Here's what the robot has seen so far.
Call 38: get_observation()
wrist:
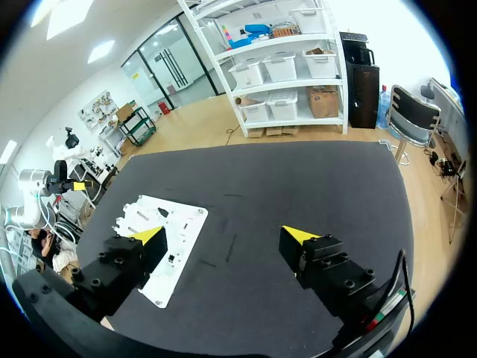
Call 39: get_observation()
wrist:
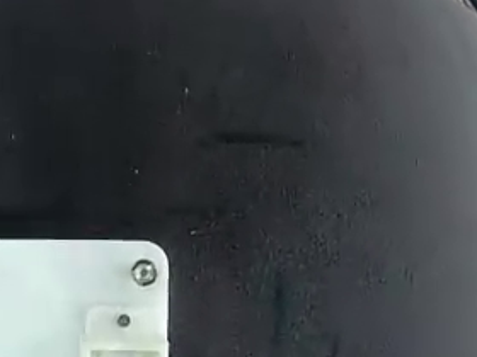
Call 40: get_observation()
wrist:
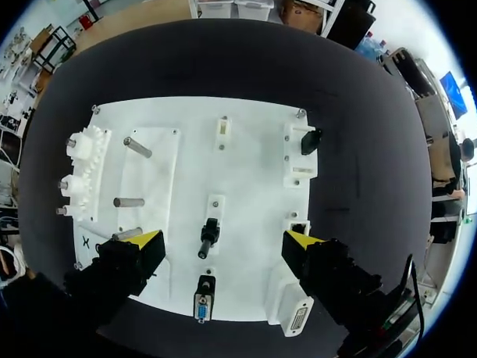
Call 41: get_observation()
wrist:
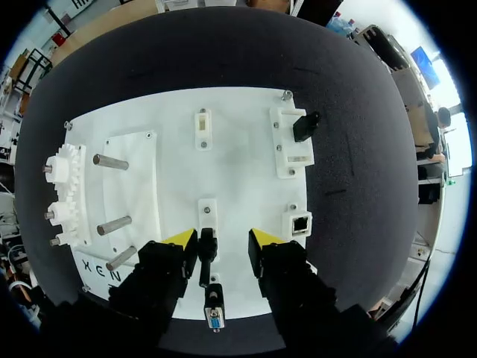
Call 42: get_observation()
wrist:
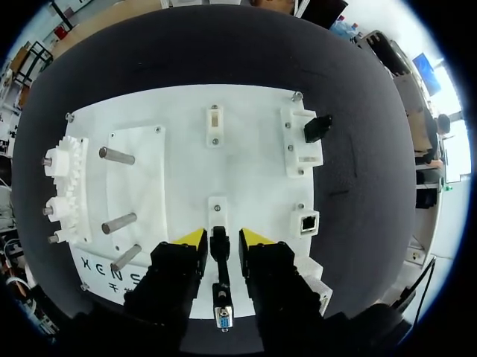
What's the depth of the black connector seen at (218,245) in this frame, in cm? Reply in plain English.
It's 10cm away.
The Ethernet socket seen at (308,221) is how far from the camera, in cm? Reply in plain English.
12cm from the camera.
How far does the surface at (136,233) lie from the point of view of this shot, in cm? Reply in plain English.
About 12cm.
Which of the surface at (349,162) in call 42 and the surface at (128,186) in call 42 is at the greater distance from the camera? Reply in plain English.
The surface at (349,162) in call 42 is farther.
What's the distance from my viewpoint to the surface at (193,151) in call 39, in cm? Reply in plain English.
Looks like 15cm.
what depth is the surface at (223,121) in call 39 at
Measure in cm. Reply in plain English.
Its depth is about 16cm.
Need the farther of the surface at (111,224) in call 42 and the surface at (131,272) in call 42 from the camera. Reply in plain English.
Looks like the surface at (131,272) in call 42.
